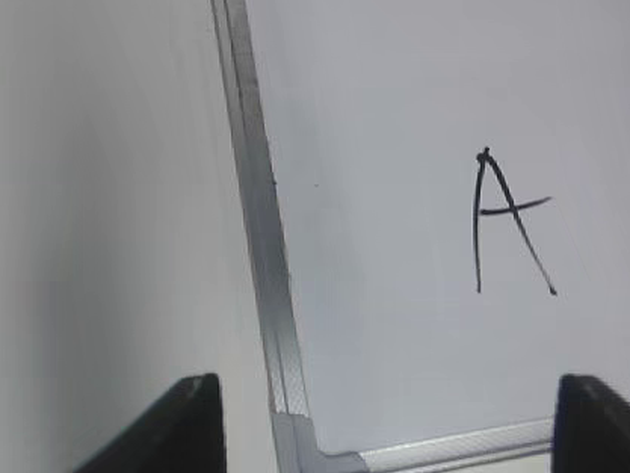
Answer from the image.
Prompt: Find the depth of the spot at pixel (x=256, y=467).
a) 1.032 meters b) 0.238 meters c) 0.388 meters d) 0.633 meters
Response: c

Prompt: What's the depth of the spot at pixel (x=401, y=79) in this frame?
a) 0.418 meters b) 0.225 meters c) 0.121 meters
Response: a

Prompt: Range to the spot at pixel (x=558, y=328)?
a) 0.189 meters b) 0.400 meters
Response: b

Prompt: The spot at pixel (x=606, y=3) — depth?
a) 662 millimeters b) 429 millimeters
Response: b

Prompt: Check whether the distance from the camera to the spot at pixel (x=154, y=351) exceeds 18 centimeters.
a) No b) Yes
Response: b

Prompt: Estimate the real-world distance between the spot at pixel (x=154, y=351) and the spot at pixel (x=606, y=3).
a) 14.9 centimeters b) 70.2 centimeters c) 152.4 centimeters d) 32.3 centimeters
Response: d

